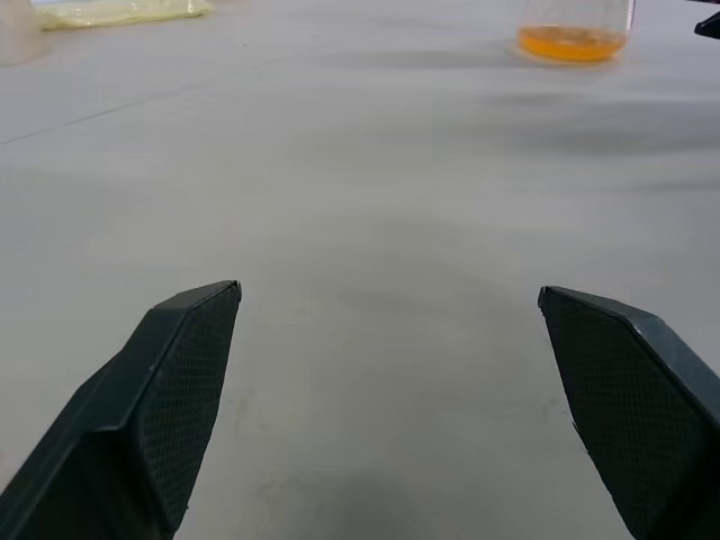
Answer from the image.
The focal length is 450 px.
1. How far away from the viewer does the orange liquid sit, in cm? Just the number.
37.4
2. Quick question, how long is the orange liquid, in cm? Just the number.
8.7
